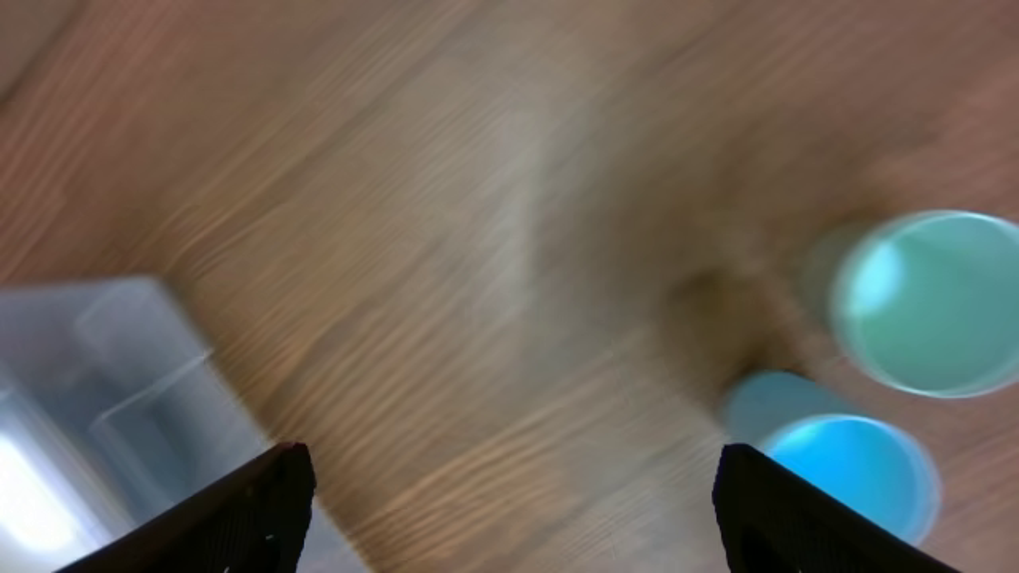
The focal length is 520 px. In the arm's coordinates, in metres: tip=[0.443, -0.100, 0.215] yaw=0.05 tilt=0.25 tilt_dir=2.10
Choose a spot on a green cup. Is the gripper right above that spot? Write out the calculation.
Green cup: pixel (914, 277)
Spot straight below the gripper: (550, 268)
Offset right in the picture ≈ 0.193 m
Offset up in the picture ≈ 0.004 m
Picture right, in the arm's axes = (cos(yaw), sin(yaw)) = (cos(0.05), sin(0.05)) = (0.999, 0.050)
Picture up, in the arm's axes = (-sin(yaw), cos(yaw)) = (-0.050, 0.999)
Move = offset right × picture right + offset up × picture up = 0.193 × (0.999, 0.050) + 0.004 × (-0.050, 0.999) = (0.193, 0.014) m
New position = tip + move = (0.443, -0.100) + (0.193, 0.014) = (0.636, -0.086) m
Distance to move = √(0.193² + 0.014²) = 0.194 m
Lined up (within 0.02 m)? 0.194 ≥ 0.02, so no
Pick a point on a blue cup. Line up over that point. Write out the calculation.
Blue cup: pixel (862, 460)
Spot straight below the gripper: (550, 268)
Offset right in the picture ≈ 0.157 m
Offset up in the picture ≈ -0.081 m
Picture right, in the arm's axes = (cos(yaw), sin(yaw)) = (cos(0.05), sin(0.05)) = (0.999, 0.050)
Picture up, in the arm's axes = (-sin(yaw), cos(yaw)) = (-0.050, 0.999)
Move = offset right × picture right + offset up × picture up = 0.157 × (0.999, 0.050) + (-0.081) × (-0.050, 0.999) = (0.161, -0.073) m
New position = tip + move = (0.443, -0.100) + (0.161, -0.073) = (0.604, -0.173) m
Distance to move = √(0.161² + (-0.073)²) = 0.177 m
Lined up to begin with (within 0.02 m)? 0.177 ≥ 0.02, so no
